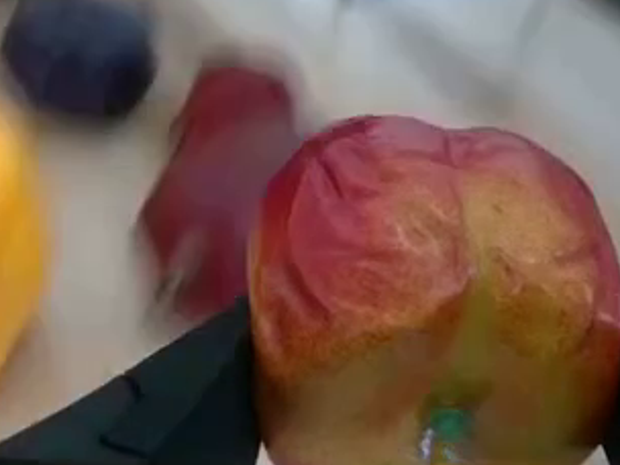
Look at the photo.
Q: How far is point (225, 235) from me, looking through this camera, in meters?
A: approximately 0.203 meters
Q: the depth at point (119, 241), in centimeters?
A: approximately 26.6 centimeters
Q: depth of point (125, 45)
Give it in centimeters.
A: approximately 27.3 centimeters
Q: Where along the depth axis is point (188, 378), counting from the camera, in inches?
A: approximately 3.0 inches
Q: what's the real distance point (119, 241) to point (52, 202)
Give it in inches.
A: approximately 1.3 inches
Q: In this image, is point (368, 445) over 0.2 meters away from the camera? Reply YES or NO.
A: NO
